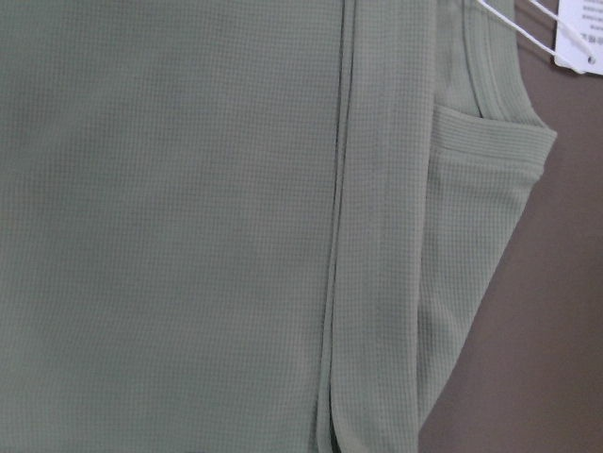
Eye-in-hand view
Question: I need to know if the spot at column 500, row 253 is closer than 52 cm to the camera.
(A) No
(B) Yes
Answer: (B) Yes

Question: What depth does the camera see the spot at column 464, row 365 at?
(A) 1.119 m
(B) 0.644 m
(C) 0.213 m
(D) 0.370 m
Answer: (C) 0.213 m

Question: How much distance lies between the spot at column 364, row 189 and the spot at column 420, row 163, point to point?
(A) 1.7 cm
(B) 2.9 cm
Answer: (B) 2.9 cm

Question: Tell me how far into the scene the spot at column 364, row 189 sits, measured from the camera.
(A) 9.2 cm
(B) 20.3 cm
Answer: (B) 20.3 cm

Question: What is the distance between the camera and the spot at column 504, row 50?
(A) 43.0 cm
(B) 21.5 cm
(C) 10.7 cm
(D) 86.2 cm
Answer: (B) 21.5 cm

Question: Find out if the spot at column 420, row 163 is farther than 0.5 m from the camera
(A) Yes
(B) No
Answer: (B) No

